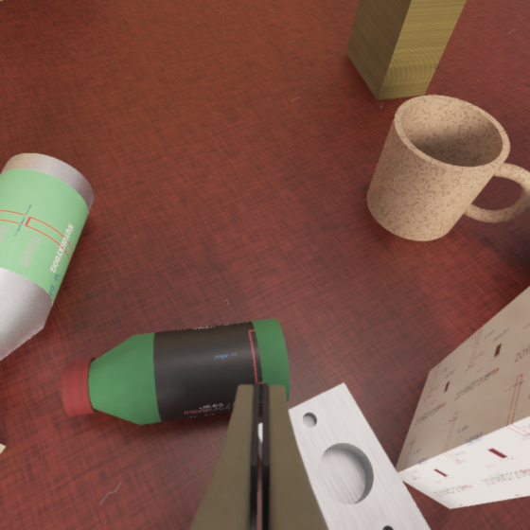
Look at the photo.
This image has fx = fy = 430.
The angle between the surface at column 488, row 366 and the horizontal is 90°.
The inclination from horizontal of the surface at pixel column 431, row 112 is 88°.
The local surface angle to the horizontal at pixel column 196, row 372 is 22°.
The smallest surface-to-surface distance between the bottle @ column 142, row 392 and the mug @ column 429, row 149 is 139 mm.
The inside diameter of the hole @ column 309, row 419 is 8 mm.
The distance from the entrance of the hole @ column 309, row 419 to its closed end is 8 mm.
